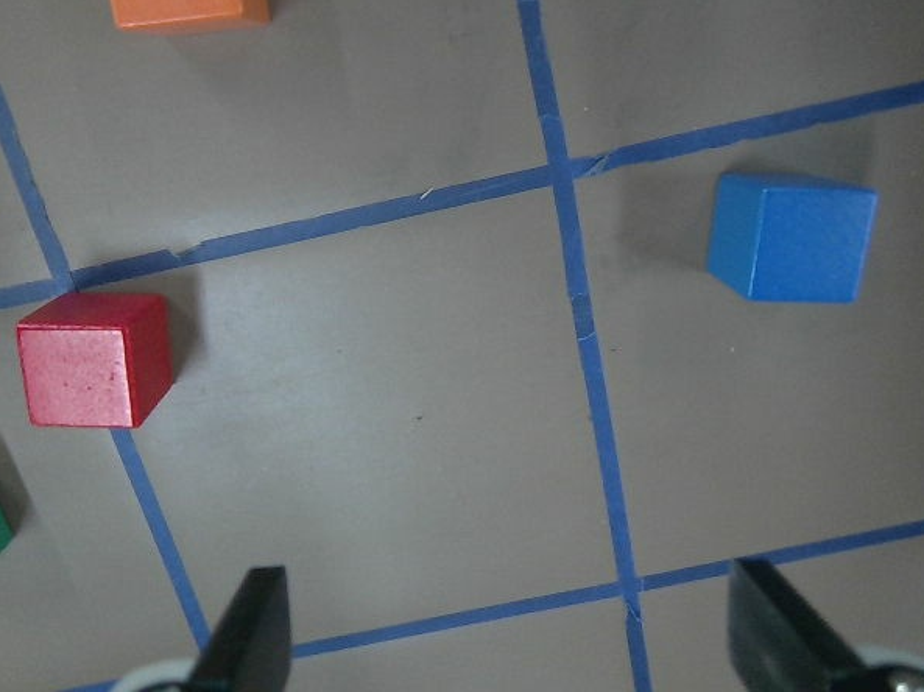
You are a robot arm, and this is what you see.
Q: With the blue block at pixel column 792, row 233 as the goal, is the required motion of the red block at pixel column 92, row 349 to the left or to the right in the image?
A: right
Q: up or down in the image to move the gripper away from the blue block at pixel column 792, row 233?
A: down
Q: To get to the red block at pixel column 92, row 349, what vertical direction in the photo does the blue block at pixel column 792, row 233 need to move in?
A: down
